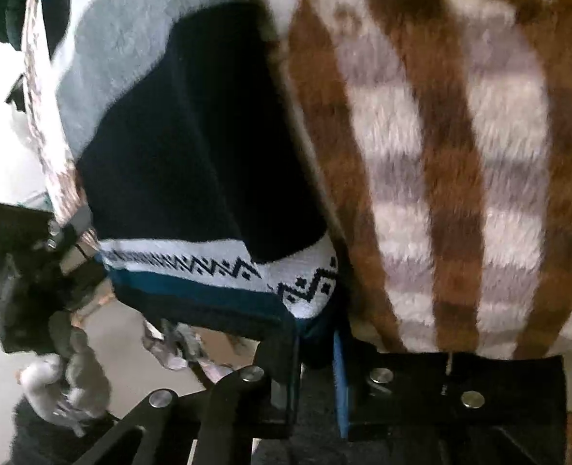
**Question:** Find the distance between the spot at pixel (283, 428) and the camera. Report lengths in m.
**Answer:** 0.064 metres

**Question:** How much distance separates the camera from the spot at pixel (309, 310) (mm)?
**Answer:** 87 millimetres

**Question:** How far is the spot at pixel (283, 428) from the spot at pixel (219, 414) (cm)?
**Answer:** 1.7 centimetres

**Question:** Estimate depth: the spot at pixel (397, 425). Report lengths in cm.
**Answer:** 5.2 centimetres

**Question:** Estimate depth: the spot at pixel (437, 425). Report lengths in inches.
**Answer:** 1.9 inches

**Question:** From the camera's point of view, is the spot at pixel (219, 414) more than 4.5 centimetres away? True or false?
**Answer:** True

